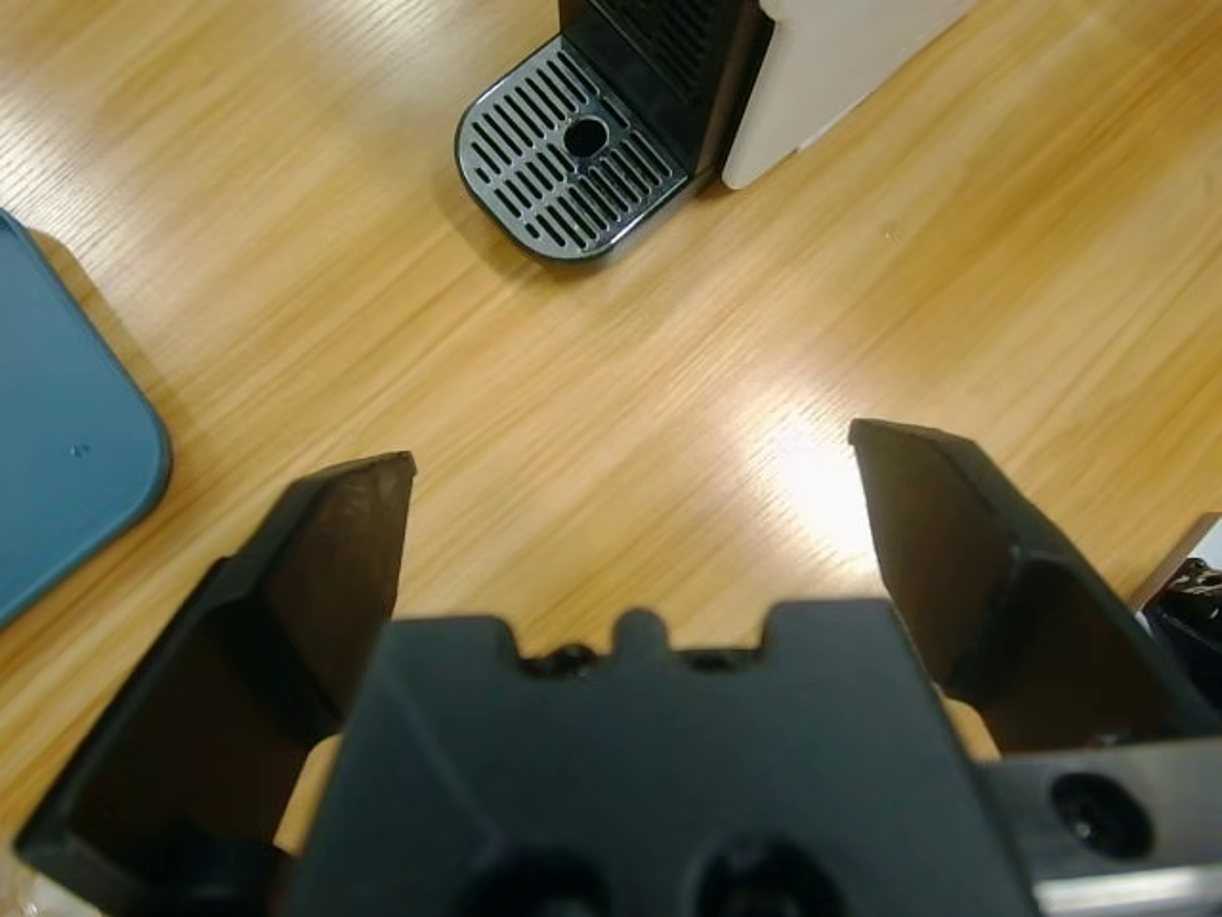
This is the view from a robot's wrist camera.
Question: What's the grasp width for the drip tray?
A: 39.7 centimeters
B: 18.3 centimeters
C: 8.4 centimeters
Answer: C

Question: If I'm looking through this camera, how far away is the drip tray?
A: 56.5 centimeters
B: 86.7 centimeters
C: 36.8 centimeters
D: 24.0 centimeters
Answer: D

